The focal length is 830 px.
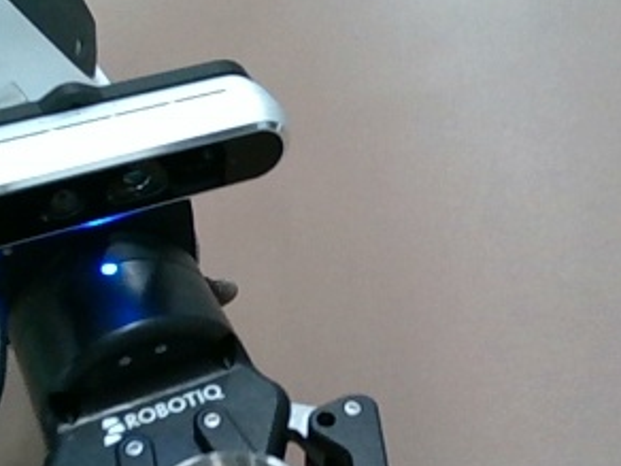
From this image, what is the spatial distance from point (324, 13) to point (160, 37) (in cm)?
14.7

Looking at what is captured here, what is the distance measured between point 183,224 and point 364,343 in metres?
0.200

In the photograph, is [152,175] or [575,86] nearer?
[152,175]

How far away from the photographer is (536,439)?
14.29 inches

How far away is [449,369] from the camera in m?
0.402

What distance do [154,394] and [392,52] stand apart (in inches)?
17.87

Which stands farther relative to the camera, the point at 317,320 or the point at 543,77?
the point at 543,77

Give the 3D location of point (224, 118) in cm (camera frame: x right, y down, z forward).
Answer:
(-2.2, -2.9, 21.5)

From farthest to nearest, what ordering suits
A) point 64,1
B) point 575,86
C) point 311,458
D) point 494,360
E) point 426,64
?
point 426,64
point 575,86
point 494,360
point 64,1
point 311,458

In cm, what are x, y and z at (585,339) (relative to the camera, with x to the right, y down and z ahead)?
(13.2, 5.2, 39.9)

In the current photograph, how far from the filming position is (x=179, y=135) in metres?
0.210

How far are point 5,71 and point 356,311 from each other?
23.3 cm

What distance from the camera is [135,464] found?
0.211 metres

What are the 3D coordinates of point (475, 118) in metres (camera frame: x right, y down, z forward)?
(0.106, -0.073, 0.548)

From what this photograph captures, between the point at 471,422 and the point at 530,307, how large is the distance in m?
0.076

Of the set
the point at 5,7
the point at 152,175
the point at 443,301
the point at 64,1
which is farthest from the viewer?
the point at 443,301

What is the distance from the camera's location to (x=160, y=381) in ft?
0.750

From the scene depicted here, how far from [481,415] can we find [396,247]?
0.413 ft

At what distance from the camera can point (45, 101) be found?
0.703 feet

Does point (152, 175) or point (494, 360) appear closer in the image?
point (152, 175)

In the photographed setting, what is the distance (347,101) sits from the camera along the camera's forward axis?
0.595m

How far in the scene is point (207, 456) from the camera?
0.209m

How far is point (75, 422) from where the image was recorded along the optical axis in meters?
0.222
